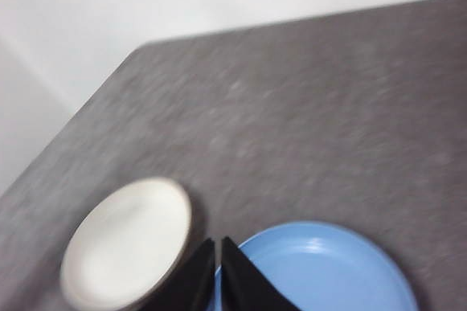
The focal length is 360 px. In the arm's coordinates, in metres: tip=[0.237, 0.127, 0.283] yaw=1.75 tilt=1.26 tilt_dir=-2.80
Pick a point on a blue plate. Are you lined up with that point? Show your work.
Blue plate: pixel (330, 293)
Going straight down, the gripper lands: below the image
Offset right in the image ≈ -0.002 m
Offset up in the image ≈ 0.109 m
Image right, in the arm's axes = (cos(yaw), sin(yaw)) = (cos(1.75), sin(1.75)) = (-0.178, 0.984)
Image up, in the arm's axes = (-sin(yaw), cos(yaw)) = (-0.984, -0.178)
Move = offset right * image right + offset up * image up = -0.002 * (-0.178, 0.984) + 0.109 * (-0.984, -0.178) = (-0.107, -0.021) m
New position = tip + move = (0.237, 0.127) + (-0.107, -0.021) = (0.130, 0.106) m
Length of the move = sqrt((-0.107)^2 + (-0.021)^2) = 0.109 m
Lined up (within 0.02 m)? 0.109 >= 0.02, so no
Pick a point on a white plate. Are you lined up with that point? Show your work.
White plate: pixel (125, 245)
Going straight down, the gripper lands: below the image
Offset right in the image ≈ -0.258 m
Offset up in the image ≈ 0.236 m
Image right, in the arm's axes = (cos(yaw), sin(yaw)) = (cos(1.75), sin(1.75)) = (-0.178, 0.984)
Image up, in the arm's axes = (-sin(yaw), cos(yaw)) = (-0.984, -0.178)
Move = offset right * image right + offset up * image up = -0.258 * (-0.178, 0.984) + 0.236 * (-0.984, -0.178) = (-0.186, -0.296) m
New position = tip + move = (0.237, 0.127) + (-0.186, -0.296) = (0.051, -0.169) m
Length of the move = sqrt((-0.186)^2 + (-0.296)^2) = 0.350 m
Lined up (within 0.02 m)? 0.350 >= 0.02, so no
